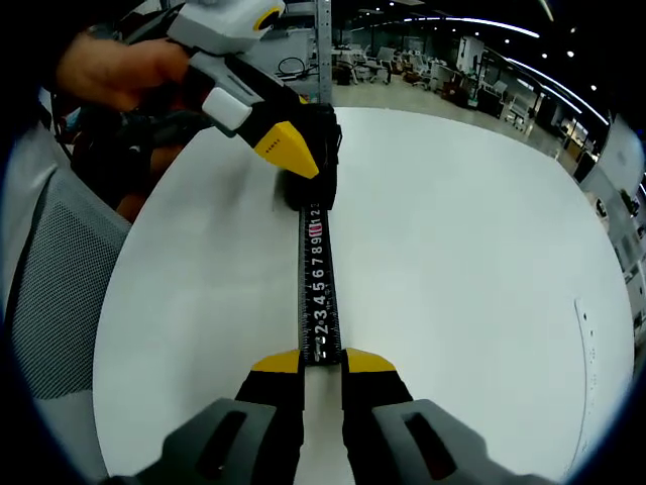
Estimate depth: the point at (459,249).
17.2cm.
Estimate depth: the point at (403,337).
13.2cm.
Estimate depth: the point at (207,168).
25.3cm.
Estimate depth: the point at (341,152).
25.8cm.
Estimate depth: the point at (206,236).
18.4cm.
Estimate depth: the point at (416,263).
16.5cm.
